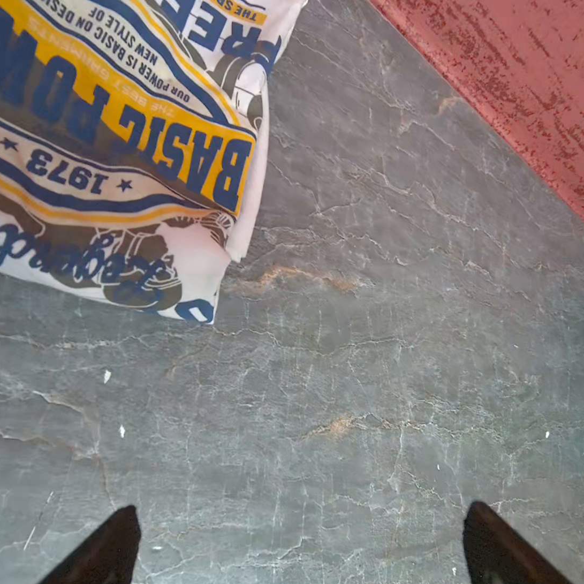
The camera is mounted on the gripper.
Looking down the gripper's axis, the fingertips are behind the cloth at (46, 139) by 0.134 m.
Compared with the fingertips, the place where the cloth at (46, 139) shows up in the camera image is higher.
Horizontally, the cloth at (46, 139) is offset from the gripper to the left.
